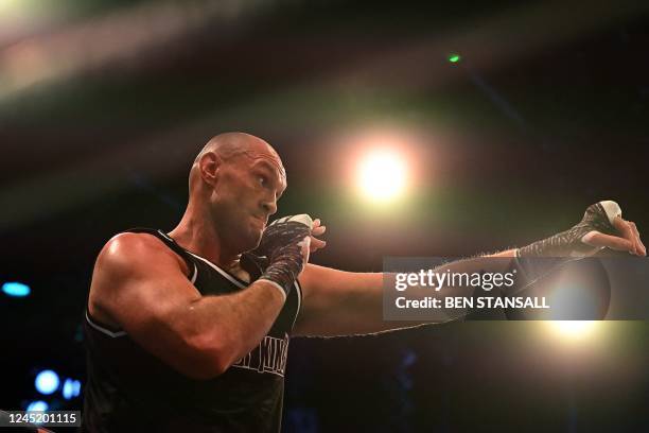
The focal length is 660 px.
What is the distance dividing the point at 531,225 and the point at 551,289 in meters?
1.07

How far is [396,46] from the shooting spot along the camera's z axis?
5.39 metres

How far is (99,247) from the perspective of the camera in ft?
21.4

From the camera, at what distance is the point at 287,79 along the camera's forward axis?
5.60 metres

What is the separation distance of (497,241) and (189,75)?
2.98 m

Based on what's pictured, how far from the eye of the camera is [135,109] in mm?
5566

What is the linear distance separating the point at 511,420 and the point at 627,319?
132 centimetres

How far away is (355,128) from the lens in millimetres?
5965

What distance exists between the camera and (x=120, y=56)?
5.09 metres

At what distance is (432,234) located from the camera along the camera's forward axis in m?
5.89

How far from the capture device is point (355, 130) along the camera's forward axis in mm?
5973

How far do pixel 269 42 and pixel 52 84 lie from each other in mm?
1771

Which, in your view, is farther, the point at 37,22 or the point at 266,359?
the point at 37,22

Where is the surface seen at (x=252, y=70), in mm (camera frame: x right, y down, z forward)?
(-594, -1210, 5465)

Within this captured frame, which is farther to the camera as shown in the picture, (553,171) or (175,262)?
(553,171)

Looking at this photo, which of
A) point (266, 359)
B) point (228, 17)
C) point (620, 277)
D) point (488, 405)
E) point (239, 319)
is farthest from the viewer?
point (488, 405)

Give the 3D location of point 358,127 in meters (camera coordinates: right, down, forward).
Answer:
(0.31, -0.80, 5.96)

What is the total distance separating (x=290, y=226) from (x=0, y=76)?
3619 millimetres

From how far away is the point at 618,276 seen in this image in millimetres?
4145

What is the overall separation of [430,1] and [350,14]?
0.62m

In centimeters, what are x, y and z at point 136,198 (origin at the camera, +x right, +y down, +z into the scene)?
(-179, -17, 627)

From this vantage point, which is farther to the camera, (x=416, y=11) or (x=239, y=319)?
(x=416, y=11)

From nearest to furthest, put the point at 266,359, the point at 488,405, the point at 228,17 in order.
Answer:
the point at 266,359, the point at 228,17, the point at 488,405
